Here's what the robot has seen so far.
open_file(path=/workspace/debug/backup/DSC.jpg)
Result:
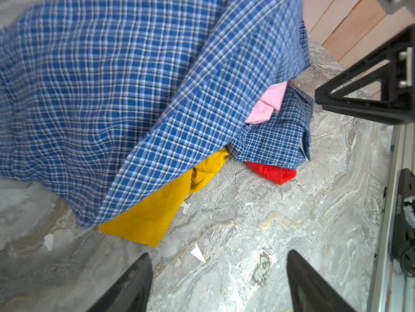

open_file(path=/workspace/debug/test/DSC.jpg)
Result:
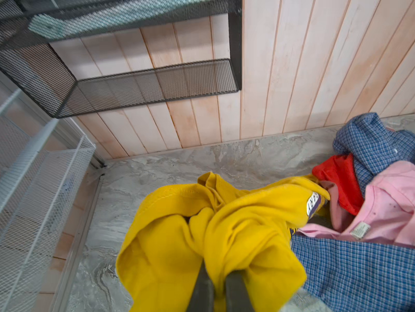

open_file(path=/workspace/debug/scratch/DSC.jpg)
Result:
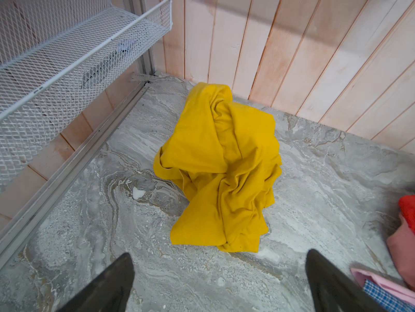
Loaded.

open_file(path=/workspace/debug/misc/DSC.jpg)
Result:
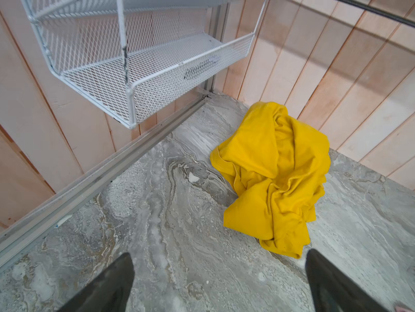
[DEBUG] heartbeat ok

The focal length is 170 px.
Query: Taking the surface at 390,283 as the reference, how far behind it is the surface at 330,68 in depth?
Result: Approximately 138 millimeters
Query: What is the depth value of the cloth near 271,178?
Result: Approximately 299 millimeters
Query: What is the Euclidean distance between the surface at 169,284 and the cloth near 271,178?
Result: Approximately 211 millimeters
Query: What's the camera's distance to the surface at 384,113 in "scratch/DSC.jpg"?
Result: Approximately 382 millimeters
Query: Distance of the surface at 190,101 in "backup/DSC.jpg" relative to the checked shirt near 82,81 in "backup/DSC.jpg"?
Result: Approximately 71 millimeters
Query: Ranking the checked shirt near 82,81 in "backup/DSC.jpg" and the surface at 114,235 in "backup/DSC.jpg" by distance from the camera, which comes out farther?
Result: The surface at 114,235 in "backup/DSC.jpg"
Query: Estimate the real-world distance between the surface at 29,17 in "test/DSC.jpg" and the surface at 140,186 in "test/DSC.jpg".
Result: Approximately 373 millimeters
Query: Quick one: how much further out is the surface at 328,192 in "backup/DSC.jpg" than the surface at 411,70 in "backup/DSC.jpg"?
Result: Approximately 134 millimeters
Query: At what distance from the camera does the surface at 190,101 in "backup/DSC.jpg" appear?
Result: Approximately 107 millimeters
